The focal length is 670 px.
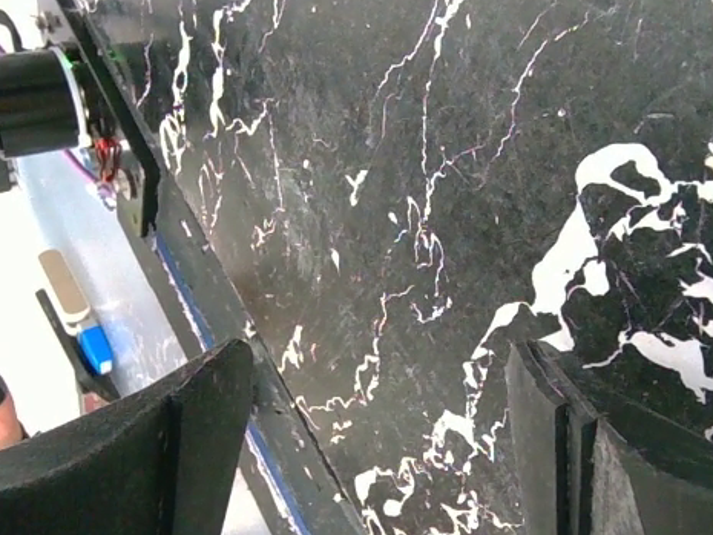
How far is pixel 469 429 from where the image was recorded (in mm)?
197

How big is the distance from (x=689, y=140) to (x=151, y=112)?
1.009 ft

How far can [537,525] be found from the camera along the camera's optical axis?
118mm

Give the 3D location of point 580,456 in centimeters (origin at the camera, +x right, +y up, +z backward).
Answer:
(3.1, -2.6, -8.8)

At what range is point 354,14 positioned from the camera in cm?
18.8

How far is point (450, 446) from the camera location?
0.209 meters

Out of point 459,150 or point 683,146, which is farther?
point 459,150

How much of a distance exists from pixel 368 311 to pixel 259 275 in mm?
87

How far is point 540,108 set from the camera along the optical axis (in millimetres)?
141

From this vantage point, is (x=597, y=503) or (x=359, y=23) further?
(x=359, y=23)

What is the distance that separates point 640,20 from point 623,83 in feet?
0.038

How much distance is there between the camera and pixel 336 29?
19.8 centimetres

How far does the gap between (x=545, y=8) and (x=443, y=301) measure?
86 mm

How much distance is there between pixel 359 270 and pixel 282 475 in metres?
0.184

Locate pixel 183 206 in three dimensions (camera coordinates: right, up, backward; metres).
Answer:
(-0.095, 0.034, -0.378)

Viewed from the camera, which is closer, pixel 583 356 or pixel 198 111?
pixel 583 356

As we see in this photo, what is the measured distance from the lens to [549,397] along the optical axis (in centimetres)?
10.5

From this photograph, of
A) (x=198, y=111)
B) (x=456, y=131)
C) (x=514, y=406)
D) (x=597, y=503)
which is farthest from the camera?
(x=198, y=111)

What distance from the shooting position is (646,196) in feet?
0.409

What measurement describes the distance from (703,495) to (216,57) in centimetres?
25.8

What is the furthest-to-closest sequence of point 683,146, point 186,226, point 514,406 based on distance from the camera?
point 186,226, point 514,406, point 683,146

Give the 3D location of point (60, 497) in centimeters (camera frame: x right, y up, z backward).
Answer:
(-3.1, -2.4, -7.2)

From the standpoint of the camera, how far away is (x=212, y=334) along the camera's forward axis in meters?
0.399
